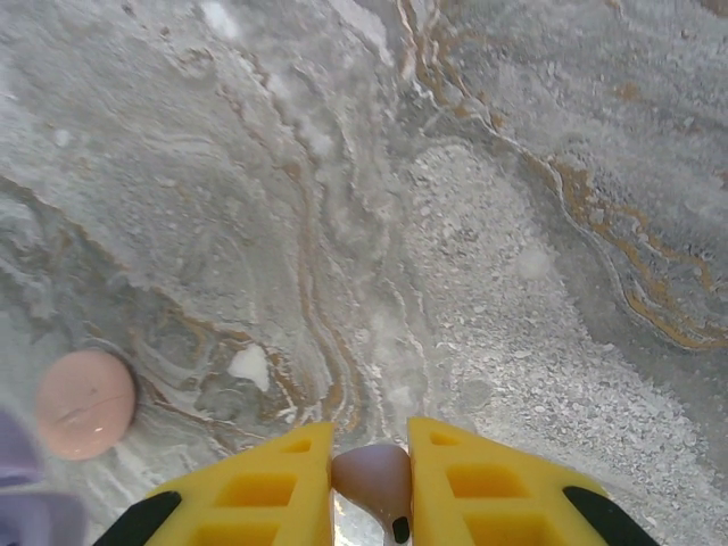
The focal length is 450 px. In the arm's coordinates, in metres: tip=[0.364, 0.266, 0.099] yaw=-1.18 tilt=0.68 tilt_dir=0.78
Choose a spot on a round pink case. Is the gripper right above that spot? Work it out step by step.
Round pink case: at (83, 403)
Going straight down, the gripper lands at: (370, 441)
Gap right in the image ~ -0.153 m
Gap up in the image ~ -0.002 m
Image right, in the arm's axes = (cos(yaw), sin(yaw)) = (cos(-1.18), sin(-1.18)) = (0.381, -0.925)
Image up, in the arm's axes = (-sin(yaw), cos(yaw)) = (0.925, 0.381)
Move = gap right * image right + gap up * image up = -0.153 * (0.381, -0.925) + (-0.002) * (0.925, 0.381) = (-0.060, 0.141) m
Goal = tip + move = (0.364, 0.266) + (-0.060, 0.141) = (0.304, 0.407) m
Length of the move = sqrt((-0.060)**2 + 0.141**2) = 0.153 m
Lined up (within 0.02 m)? 0.153 >= 0.02, so no
